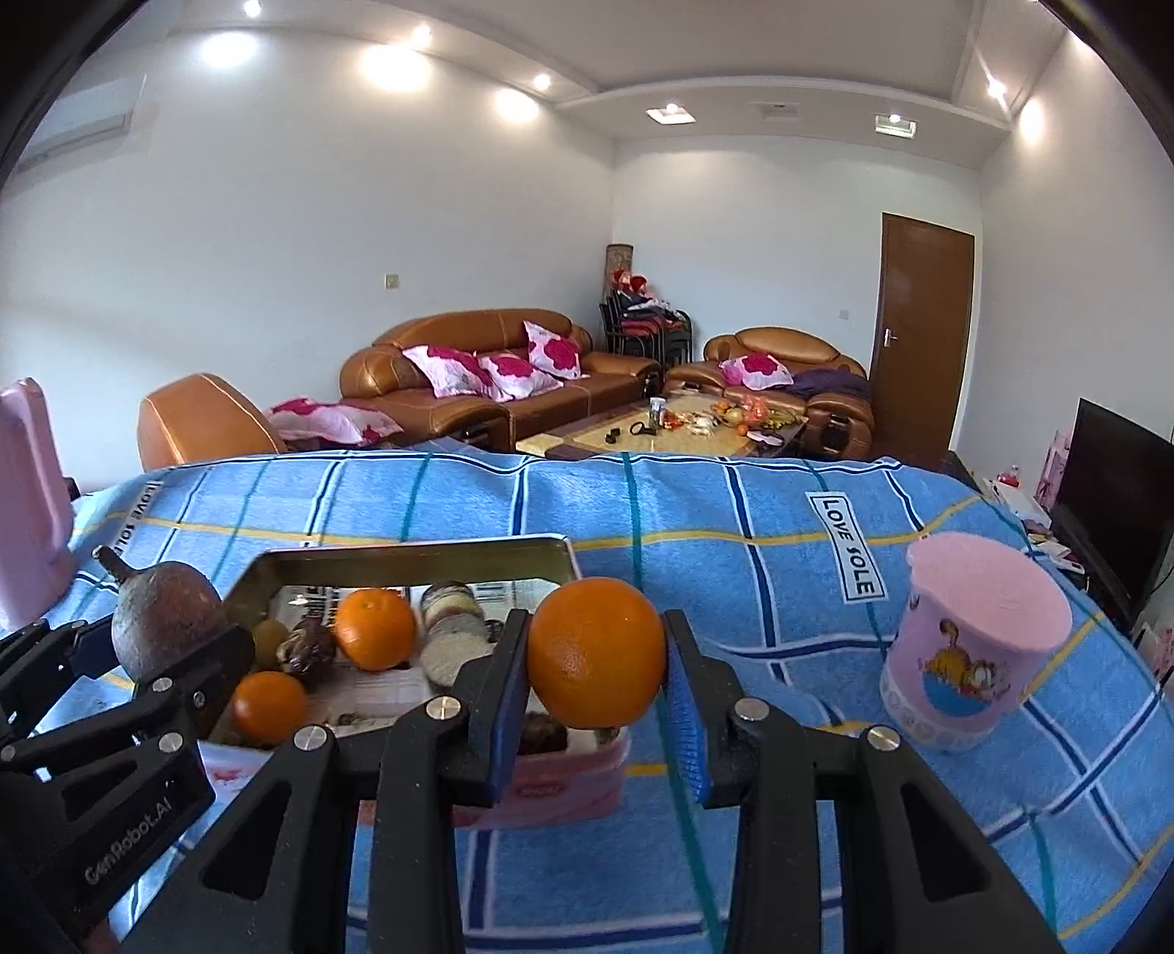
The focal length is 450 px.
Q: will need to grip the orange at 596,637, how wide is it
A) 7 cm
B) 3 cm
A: B
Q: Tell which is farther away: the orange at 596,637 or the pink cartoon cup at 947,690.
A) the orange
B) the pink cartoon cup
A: B
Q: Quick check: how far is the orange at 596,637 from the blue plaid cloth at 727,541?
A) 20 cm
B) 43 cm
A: A
